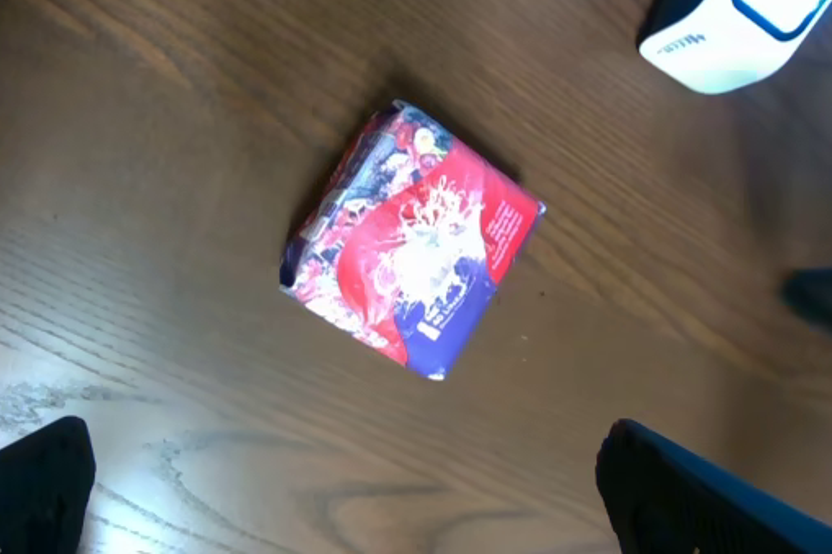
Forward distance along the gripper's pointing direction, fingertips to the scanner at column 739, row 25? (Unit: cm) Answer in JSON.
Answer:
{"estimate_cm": 32.3}
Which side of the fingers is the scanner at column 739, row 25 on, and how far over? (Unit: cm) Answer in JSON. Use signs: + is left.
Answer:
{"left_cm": -27.2}
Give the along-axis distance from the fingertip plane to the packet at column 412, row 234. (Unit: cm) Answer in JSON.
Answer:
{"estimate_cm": 20.5}
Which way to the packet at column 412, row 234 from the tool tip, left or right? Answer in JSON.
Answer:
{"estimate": "right"}
